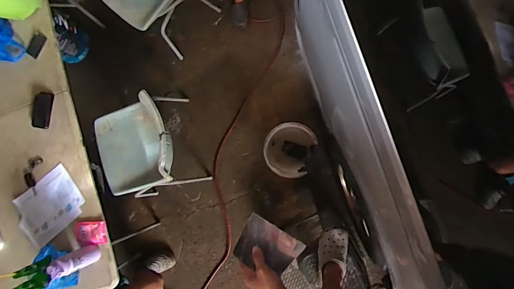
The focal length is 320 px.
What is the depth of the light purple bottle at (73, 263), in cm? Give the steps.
Edges: (47, 273), (100, 249)
Actual size ≈ 23.2 cm
Apparent size = sqrt((100 - 47)^2 + (273 - 249)^2) = 58 px
Depth = focal length * actual size / apparent size = 320 * 23.2 / 58 = 128.0 cm
